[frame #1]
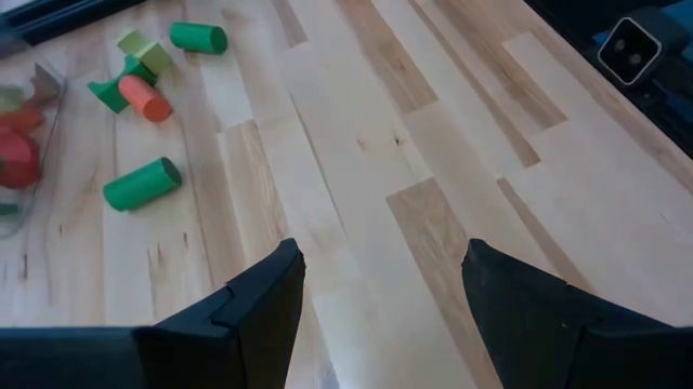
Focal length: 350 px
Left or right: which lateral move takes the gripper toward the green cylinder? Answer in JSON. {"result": "left"}
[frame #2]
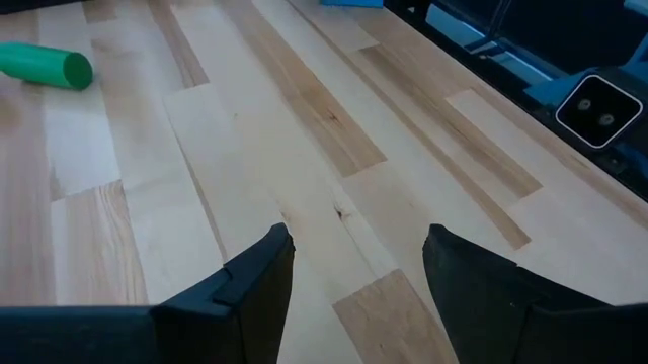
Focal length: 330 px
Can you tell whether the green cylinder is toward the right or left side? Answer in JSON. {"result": "left"}
